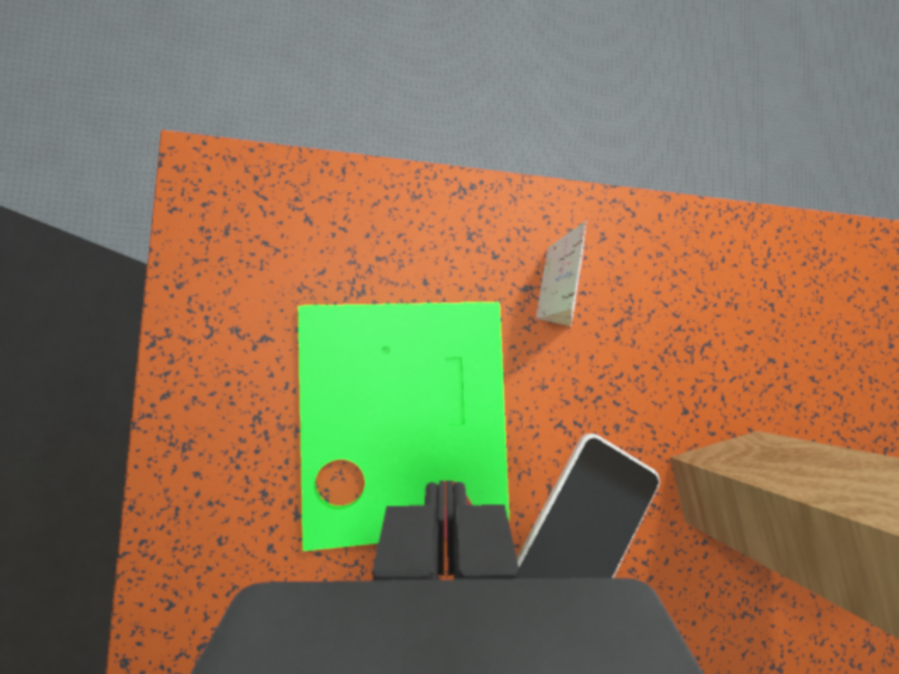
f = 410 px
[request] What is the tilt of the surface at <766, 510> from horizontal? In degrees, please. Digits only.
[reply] 90
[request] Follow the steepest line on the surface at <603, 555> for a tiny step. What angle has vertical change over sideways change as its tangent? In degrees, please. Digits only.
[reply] 0
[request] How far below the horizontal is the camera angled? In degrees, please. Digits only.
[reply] 81
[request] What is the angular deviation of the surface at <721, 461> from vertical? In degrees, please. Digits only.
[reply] 0
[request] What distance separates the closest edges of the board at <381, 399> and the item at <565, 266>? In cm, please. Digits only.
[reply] 3
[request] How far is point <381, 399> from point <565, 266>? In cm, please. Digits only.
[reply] 16
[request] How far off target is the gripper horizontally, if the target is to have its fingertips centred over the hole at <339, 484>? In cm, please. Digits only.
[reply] 7
